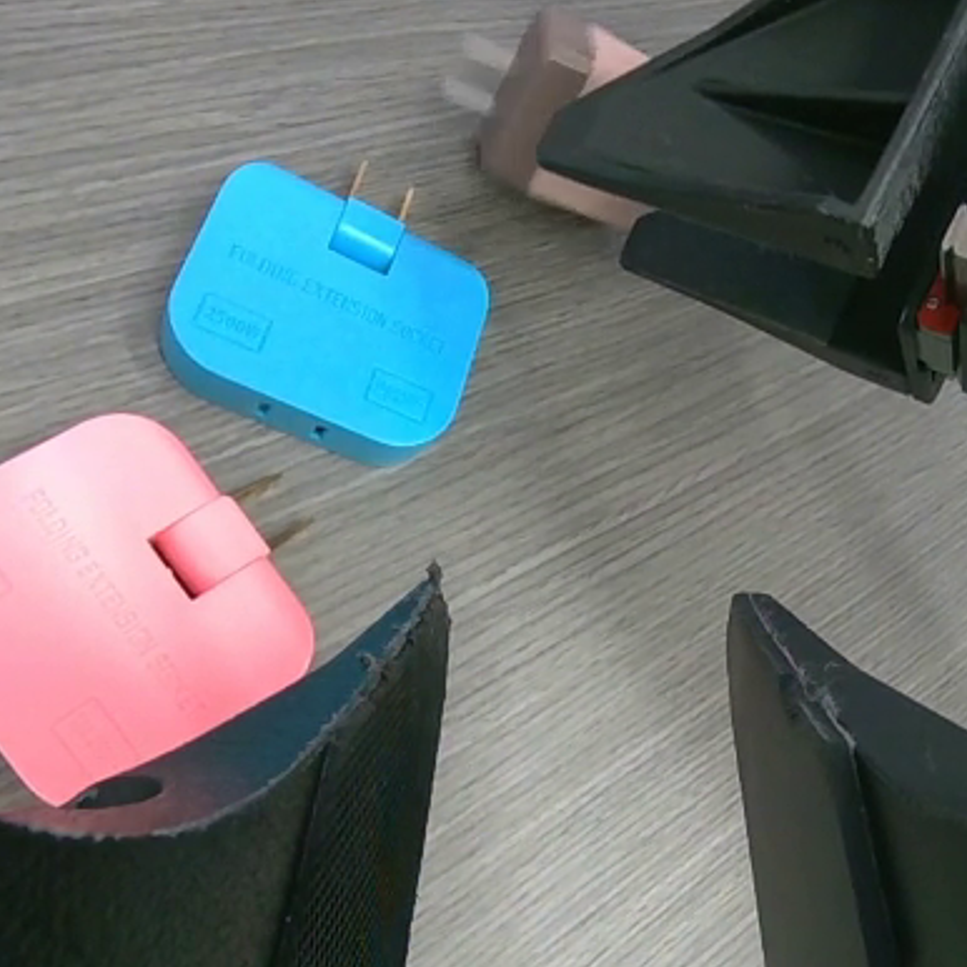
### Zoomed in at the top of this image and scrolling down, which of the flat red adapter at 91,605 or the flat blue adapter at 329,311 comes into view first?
the flat blue adapter

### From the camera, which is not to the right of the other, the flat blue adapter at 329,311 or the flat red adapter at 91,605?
the flat red adapter

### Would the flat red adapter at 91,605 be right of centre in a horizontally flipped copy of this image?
yes

